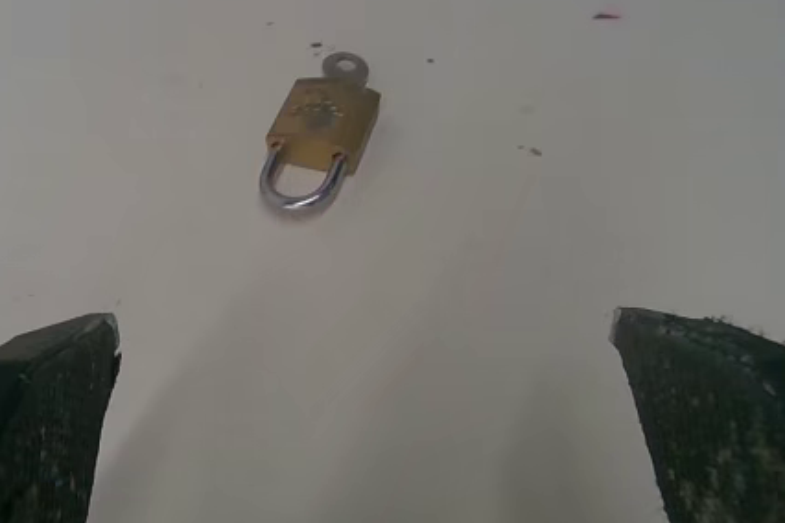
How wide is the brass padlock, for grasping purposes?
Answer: 1.0 inches
